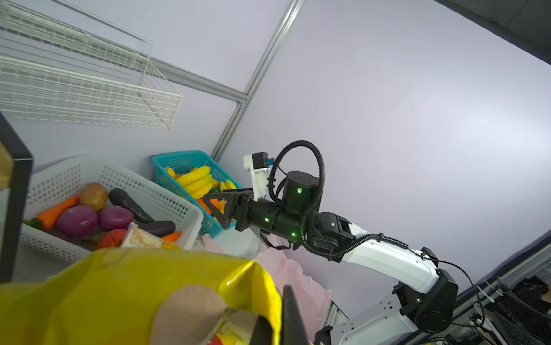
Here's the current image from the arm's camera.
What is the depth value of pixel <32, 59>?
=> 15.7 in.
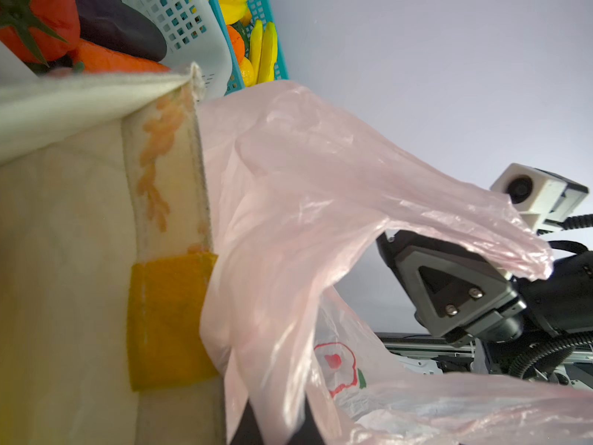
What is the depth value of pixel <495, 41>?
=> 20.2 in.
